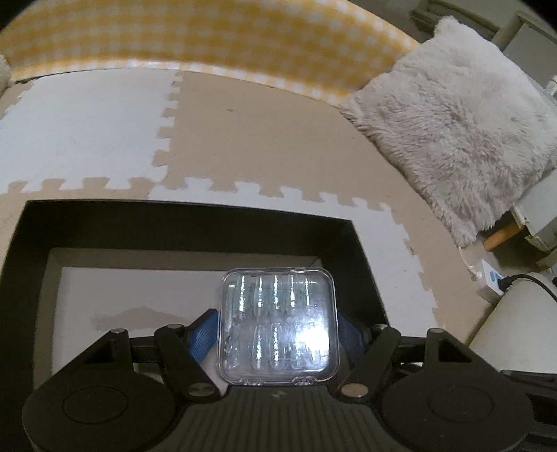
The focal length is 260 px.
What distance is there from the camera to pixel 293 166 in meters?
0.29

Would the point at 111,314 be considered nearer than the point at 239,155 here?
Yes

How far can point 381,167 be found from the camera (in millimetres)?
388

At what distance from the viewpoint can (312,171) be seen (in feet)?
0.98

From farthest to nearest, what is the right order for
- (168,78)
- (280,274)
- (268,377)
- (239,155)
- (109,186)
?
(168,78) > (239,155) > (109,186) > (280,274) > (268,377)

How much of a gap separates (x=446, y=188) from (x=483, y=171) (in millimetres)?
77

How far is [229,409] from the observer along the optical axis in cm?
5.3

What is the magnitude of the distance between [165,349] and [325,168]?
291 mm

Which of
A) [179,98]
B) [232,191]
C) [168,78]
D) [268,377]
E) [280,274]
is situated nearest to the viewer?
[268,377]

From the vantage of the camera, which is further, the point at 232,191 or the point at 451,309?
the point at 451,309

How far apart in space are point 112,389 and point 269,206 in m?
0.21

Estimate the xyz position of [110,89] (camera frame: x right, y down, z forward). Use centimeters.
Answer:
(-24.1, -23.6, 25.9)

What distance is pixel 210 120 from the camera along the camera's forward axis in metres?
0.29

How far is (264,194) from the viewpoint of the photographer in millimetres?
248

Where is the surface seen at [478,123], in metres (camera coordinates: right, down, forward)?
(0.316, -0.205, 0.280)

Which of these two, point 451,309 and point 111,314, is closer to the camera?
point 111,314

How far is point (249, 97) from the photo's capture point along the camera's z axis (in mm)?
356

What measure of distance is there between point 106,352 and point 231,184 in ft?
0.64

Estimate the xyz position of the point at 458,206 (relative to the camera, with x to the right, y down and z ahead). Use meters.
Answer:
(0.300, -0.079, 0.352)

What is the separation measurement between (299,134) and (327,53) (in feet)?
0.65

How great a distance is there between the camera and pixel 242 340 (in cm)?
13.6

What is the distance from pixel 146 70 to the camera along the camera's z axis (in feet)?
1.04

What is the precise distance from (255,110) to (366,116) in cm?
21.7
